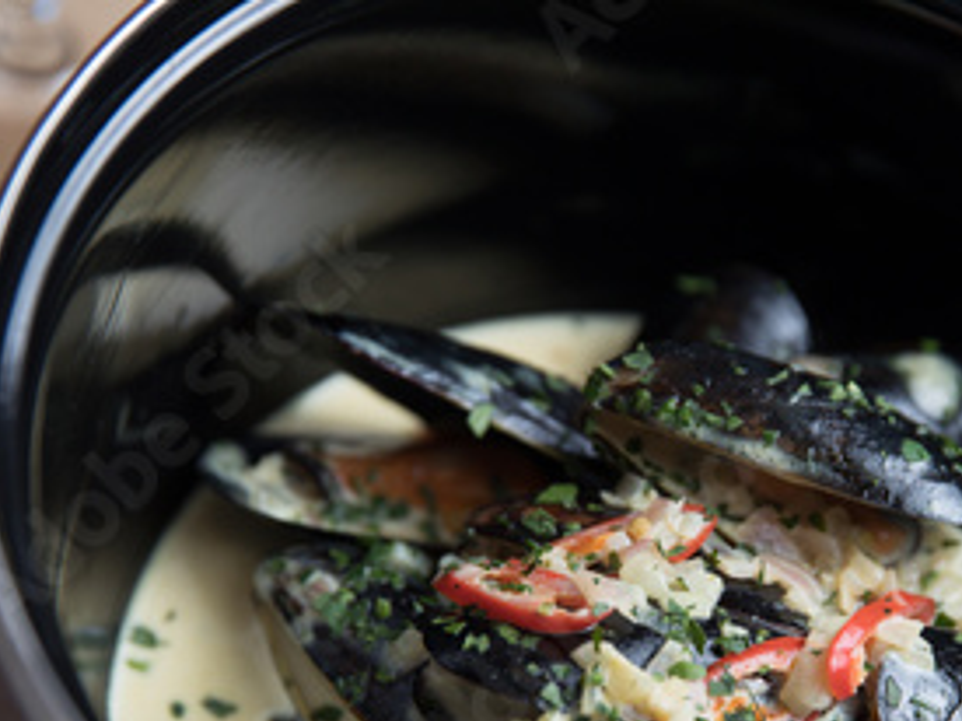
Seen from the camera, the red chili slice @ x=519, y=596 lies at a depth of 13.1 in.
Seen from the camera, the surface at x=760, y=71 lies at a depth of 14.7 in.
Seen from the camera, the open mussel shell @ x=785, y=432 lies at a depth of 13.5 in.
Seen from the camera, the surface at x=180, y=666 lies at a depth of 14.4 in.
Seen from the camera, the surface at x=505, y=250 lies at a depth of 15.8 in.
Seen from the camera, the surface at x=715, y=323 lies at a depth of 15.1 in.
